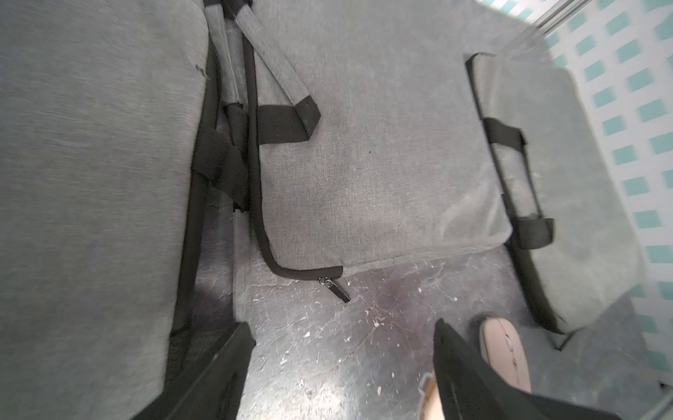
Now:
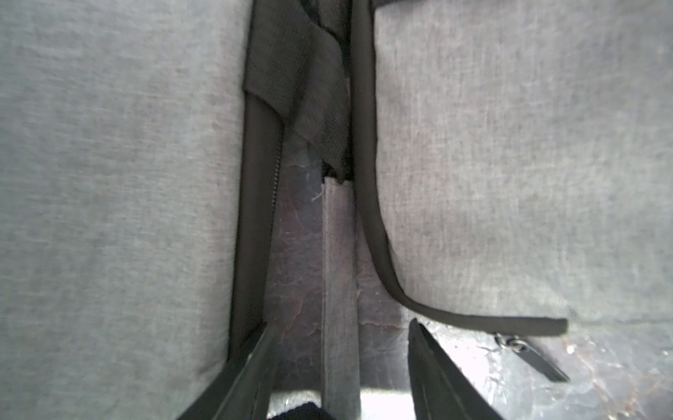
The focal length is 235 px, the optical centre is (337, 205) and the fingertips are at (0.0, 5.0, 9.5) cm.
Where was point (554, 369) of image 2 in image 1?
[343, 294]
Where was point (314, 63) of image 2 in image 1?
[227, 157]
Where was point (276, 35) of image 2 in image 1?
[209, 147]
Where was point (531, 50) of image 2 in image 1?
[319, 165]
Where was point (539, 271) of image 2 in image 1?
[327, 246]
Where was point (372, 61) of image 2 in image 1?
[258, 165]
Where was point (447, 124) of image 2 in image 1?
[290, 191]
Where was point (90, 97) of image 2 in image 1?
[94, 168]
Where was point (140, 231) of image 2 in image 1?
[122, 238]
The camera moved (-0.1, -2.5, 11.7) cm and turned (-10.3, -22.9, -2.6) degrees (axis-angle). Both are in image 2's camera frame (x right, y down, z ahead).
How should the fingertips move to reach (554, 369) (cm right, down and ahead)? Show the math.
Same point in image 1: (343, 294)
Lens distortion: small
With the camera's turn undone = (343, 294) rotated by (10.3, 22.9, 2.6) degrees = (437, 256)
Shift in x = 437 - 554 = -117 px
Pixels from centre = 437 - 337 = 100 px
Depth = (focal length × move right - pixels from centre × move ahead) / shift = (235 × (-0.1) - 100 × 11.7) / (-117) = (-23.5 - 1170) / (-117) = -1193.5 / (-117) = 10.2 cm
Right of the camera ≈ 9.4 cm
Down from the camera ≈ 6.7 cm
From the fingertips = (right, down, depth) - fingertips = (9.4, 6.7, 10.2) - (0.0, 5.0, 9.5) = (9.4, 1.7, 0.7) cm
Would closing now pinch that exact spot? no
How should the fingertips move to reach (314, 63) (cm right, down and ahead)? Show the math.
Same point in image 1: (227, 157)
Lens distortion: small
With the camera's turn undone = (227, 157) rotated by (10.3, 22.9, 2.6) degrees = (328, 115)
Shift in y = 115 - 63 = 52 px
Pixels from centre = 115 - 205 = -90 px
Depth = (focal length × move down - pixels from centre × move ahead) / shift = (235 × (-2.5) - (-90) × 11.7) / 52 = (-587.5 - (-1053)) / 52 = 465.5 / 52 = 9.0 cm
Right of the camera ≈ -0.9 cm
Down from the camera ≈ -5.1 cm
From the fingertips = (right, down, depth) - fingertips = (-0.9, -5.1, 9.0) - (0.0, 5.0, 9.5) = (-0.9, -10.1, -0.5) cm
Would closing now pinch that exact spot? no
